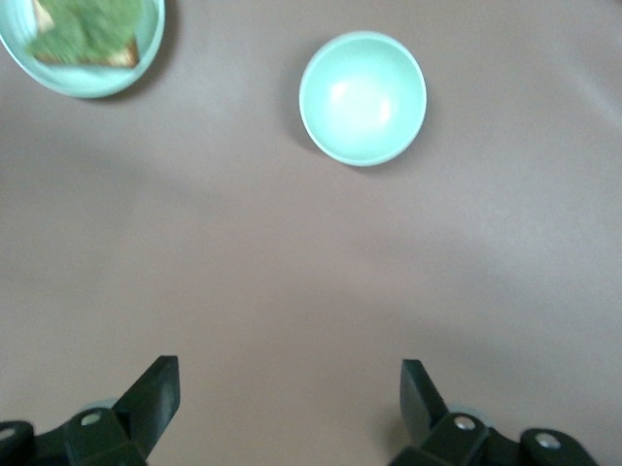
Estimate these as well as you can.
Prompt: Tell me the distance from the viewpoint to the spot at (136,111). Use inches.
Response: Roughly 18.3 inches.

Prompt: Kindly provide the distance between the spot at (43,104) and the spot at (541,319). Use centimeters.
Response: Straight line: 70.3 centimeters.

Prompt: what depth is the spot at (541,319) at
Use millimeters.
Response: About 501 millimeters.

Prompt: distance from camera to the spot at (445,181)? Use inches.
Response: It's about 18.5 inches away.

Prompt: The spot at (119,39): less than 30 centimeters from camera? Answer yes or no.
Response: No

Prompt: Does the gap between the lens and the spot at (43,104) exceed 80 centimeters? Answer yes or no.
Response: No

